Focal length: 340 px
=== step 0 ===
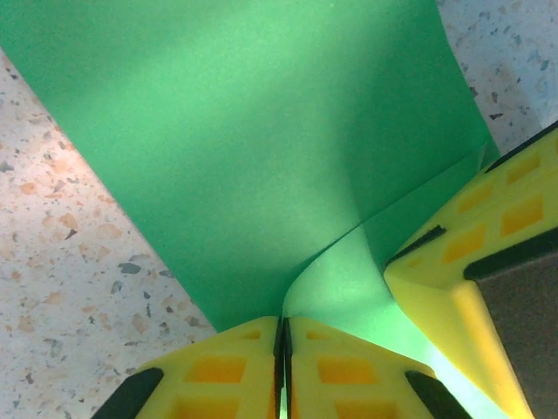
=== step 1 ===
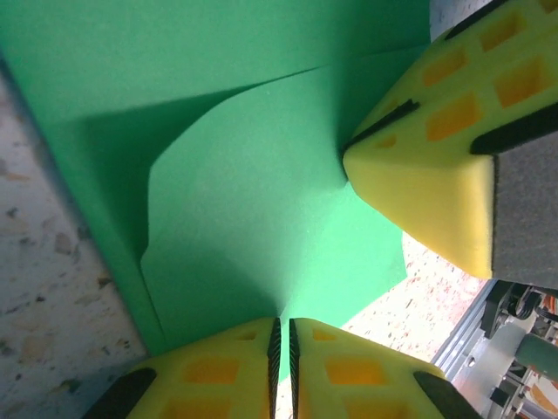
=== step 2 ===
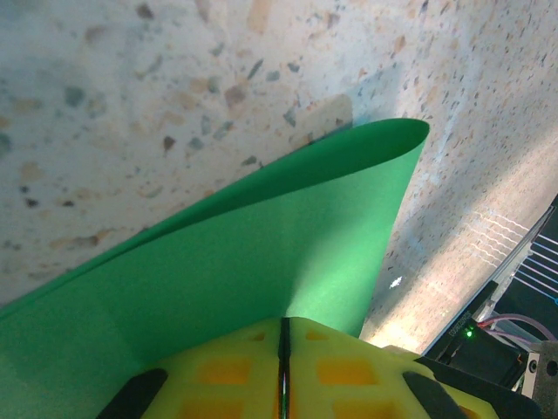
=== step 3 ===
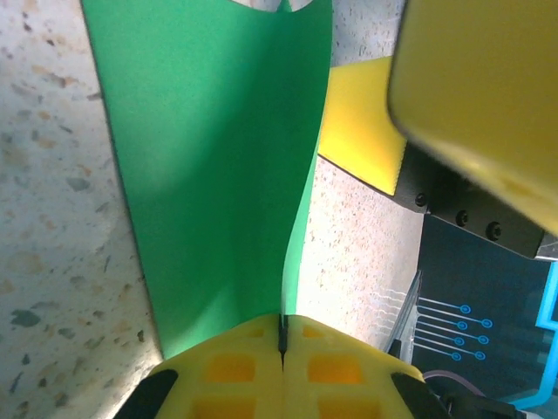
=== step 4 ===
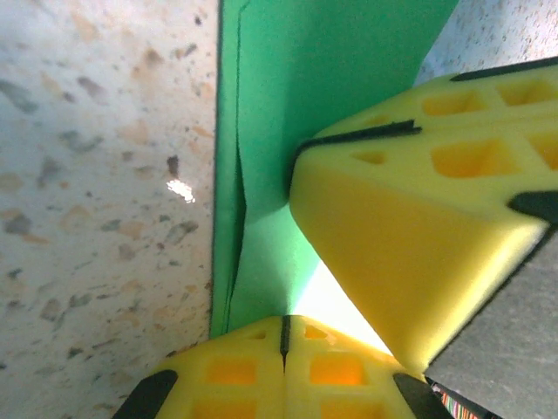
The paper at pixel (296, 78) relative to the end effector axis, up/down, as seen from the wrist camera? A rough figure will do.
up: 66 mm
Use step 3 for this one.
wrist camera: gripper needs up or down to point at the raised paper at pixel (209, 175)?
up
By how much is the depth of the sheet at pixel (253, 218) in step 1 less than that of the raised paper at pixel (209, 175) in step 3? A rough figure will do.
22 mm
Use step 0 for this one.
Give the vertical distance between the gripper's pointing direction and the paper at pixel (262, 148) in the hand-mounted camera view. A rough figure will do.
up: 47 mm
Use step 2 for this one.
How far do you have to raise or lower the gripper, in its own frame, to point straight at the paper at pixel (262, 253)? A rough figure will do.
up: 34 mm
